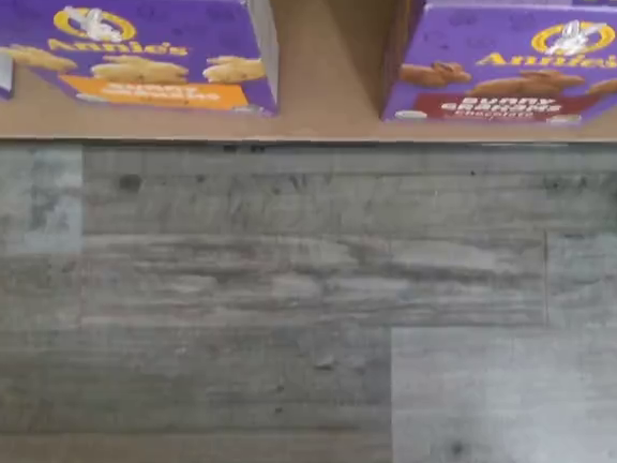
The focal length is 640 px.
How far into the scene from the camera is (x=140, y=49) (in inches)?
12.50

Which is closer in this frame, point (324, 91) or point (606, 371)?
point (324, 91)

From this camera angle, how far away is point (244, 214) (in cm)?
52.3

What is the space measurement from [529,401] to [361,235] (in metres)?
0.187

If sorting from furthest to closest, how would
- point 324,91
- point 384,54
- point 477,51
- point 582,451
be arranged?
point 582,451
point 324,91
point 384,54
point 477,51

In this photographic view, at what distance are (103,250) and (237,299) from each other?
0.114 metres

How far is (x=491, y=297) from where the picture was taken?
1.692 ft

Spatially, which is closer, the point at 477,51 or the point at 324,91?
the point at 477,51

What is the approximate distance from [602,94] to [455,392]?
25.8cm

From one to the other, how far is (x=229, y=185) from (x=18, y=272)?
0.182 meters

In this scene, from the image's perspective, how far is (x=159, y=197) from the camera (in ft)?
1.721

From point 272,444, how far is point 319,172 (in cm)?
22.1

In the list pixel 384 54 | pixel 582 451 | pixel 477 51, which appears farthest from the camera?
pixel 582 451

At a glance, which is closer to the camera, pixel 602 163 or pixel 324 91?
pixel 324 91

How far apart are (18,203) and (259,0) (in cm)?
31.3

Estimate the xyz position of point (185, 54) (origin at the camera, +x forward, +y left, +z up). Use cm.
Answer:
(32.2, 6.0, 8.7)

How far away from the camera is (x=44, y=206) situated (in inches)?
20.70

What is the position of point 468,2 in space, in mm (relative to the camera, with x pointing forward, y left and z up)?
(255, -63, 90)

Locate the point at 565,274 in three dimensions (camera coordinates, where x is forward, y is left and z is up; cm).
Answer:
(51.6, -20.5, -3.5)

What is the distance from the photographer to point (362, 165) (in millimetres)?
524

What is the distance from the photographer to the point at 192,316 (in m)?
0.519

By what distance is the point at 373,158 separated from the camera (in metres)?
0.524

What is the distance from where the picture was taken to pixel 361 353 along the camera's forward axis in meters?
0.515
